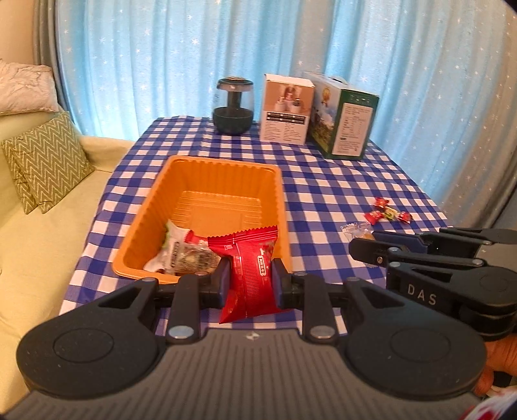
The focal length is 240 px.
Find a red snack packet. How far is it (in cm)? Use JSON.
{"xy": [250, 298], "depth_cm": 13.9}
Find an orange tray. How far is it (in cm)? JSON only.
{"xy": [212, 197], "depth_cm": 46.0}
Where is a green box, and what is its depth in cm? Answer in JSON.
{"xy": [343, 111], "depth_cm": 54.8}
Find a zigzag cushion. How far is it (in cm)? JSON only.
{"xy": [52, 162], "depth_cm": 80.7}
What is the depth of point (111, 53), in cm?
84.5
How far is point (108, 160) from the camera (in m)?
1.034
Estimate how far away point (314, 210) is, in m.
0.462
